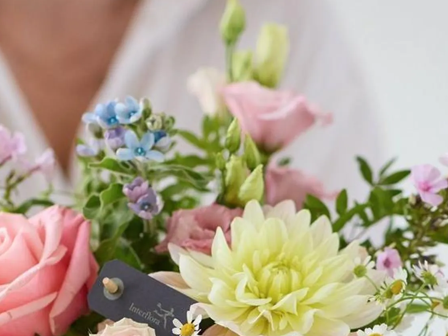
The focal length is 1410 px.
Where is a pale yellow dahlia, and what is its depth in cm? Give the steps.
Position in the image: (280, 291)
Edge pixels: (183, 252), (362, 326)
Apparent size = √((362 − 183)² + (326 − 252)²) = 194 px
Real size ≈ 9.4 cm
Distance from the camera = focal length × real size ÷ apparent size = 1410 × 9.4 ÷ 194 = 68.3 cm
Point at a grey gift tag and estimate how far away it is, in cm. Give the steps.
Position in the image: (139, 300)
Edge pixels: (96, 281), (186, 320)
Apparent size = √((186 − 96)² + (320 − 281)²) = 98 px
Real size ≈ 4.9 cm
Distance from the camera = focal length × real size ÷ apparent size = 1410 × 4.9 ÷ 98 = 70.5 cm
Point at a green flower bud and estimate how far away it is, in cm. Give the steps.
Position in the image: (271, 54)
Edge pixels: (267, 86), (275, 23)
Apparent size = √((275 − 267)² + (86 − 23)²) = 64 px
Real size ≈ 3.7 cm
Distance from the camera = focal length × real size ÷ apparent size = 1410 × 3.7 ÷ 64 = 81.5 cm
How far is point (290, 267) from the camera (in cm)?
68.4
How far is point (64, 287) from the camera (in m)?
0.714
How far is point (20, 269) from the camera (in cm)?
71.0
